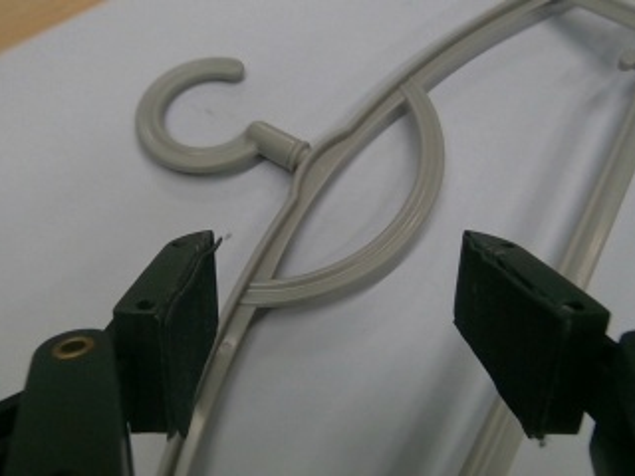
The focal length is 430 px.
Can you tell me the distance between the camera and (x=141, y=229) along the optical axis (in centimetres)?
16.5

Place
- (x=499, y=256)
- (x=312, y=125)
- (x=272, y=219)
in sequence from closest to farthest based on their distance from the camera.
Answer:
1. (x=499, y=256)
2. (x=272, y=219)
3. (x=312, y=125)

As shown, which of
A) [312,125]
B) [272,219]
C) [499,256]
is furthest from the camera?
[312,125]

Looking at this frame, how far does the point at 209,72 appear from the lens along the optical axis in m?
0.196

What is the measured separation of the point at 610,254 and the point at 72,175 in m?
0.216

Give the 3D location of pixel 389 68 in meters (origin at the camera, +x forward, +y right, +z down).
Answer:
(0.205, 0.034, -0.080)

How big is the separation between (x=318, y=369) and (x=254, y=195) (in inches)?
2.84

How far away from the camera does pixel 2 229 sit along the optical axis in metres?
0.162

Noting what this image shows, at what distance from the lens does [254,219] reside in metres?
0.169

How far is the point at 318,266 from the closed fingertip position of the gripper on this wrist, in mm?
47

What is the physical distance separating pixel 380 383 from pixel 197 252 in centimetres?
8.6

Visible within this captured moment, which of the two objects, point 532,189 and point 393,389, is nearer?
point 393,389

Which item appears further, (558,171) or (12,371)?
(558,171)

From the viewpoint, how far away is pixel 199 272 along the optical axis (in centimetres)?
8.5

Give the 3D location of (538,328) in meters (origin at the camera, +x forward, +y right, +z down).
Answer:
(0.074, 0.037, 0.015)

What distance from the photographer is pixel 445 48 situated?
0.655 feet

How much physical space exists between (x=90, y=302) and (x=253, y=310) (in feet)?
0.200

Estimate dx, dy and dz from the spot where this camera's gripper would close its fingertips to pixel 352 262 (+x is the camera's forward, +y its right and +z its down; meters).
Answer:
(0.042, 0.009, 0.002)

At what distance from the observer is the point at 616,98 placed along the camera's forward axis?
0.203 metres

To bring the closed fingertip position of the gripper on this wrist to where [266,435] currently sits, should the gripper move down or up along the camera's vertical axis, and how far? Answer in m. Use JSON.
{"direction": "down", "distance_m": 0.056}

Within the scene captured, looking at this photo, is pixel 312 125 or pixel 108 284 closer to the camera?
pixel 108 284

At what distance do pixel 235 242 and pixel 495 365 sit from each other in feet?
0.343

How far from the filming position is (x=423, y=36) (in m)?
0.215

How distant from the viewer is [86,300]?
152 mm

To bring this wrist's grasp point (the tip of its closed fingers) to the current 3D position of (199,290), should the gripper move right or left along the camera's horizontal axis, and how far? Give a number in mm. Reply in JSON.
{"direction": "left", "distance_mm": 26}

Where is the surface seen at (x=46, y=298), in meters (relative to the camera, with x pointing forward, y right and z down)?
(0.152, -0.099, 0.022)

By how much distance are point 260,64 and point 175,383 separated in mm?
170
